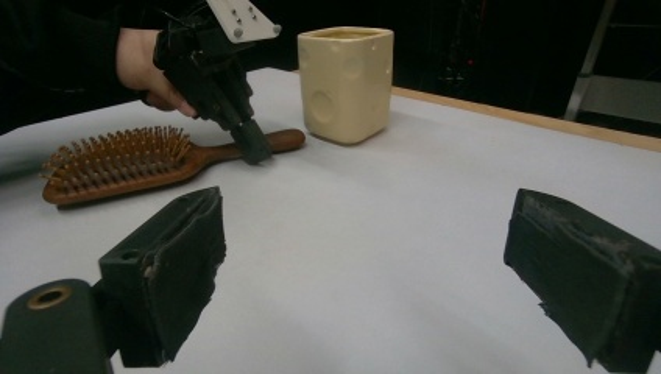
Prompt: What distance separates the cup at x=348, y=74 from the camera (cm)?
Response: 32.4 cm

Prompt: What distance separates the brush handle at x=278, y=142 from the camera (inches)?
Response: 14.0 in

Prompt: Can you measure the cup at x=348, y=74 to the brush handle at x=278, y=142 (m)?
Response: 0.100 m

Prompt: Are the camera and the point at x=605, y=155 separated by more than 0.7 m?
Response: No

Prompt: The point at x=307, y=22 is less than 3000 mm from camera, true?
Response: Yes

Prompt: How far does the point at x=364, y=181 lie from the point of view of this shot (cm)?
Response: 30.8 cm

